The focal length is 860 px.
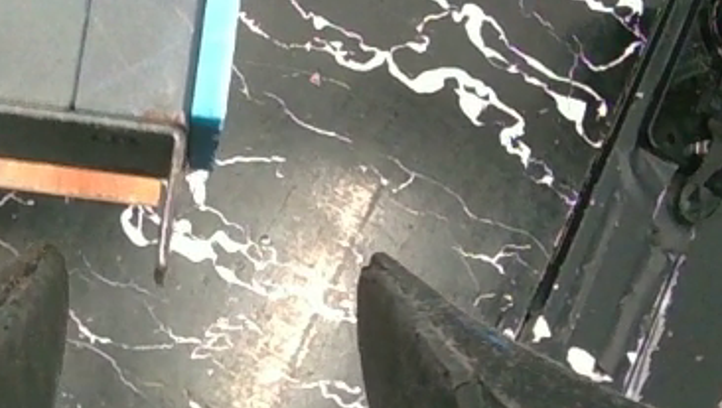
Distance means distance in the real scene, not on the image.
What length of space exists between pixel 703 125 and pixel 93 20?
0.483 m

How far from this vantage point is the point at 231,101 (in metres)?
0.444

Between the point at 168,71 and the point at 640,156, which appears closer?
the point at 168,71

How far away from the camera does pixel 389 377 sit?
123 mm

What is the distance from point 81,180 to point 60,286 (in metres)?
0.274

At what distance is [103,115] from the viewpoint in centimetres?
10.8

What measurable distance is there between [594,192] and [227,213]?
0.214m

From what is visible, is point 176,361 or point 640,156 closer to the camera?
point 176,361

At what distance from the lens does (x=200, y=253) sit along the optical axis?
42.9 cm

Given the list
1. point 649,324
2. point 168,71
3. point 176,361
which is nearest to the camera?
point 168,71

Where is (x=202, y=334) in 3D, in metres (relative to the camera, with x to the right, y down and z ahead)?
(-0.080, 0.065, 0.424)

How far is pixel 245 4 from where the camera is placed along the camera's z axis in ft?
1.484

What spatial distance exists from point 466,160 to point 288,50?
0.380ft

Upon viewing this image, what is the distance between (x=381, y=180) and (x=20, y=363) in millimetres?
363

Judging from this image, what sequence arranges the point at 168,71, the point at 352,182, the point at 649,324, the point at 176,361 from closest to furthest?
the point at 168,71 < the point at 176,361 < the point at 352,182 < the point at 649,324

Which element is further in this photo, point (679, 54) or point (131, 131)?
point (679, 54)

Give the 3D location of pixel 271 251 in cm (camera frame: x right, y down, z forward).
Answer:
(-4.8, 2.4, 44.2)

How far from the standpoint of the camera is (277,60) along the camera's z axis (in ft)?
1.493

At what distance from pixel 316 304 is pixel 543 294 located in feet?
0.436

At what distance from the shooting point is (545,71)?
0.510m

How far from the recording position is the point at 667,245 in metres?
0.523

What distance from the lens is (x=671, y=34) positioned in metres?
0.544

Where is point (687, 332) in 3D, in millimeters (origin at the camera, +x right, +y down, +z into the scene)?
(180, 71, 519)
